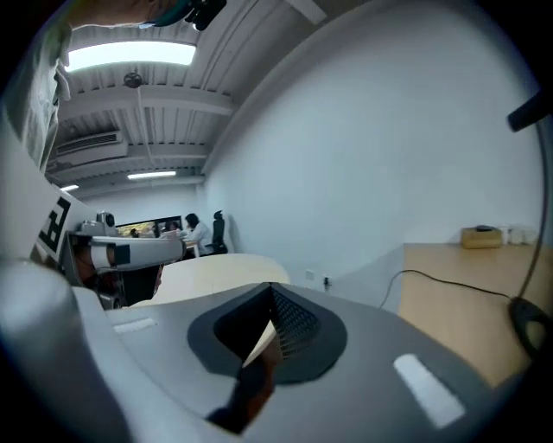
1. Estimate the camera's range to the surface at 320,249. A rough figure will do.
107 cm.
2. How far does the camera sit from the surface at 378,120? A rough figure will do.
56 cm.
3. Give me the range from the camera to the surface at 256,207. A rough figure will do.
168 cm.
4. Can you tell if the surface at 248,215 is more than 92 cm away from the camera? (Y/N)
Y.
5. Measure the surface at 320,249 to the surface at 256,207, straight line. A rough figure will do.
97 cm.
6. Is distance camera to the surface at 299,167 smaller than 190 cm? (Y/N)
Y.
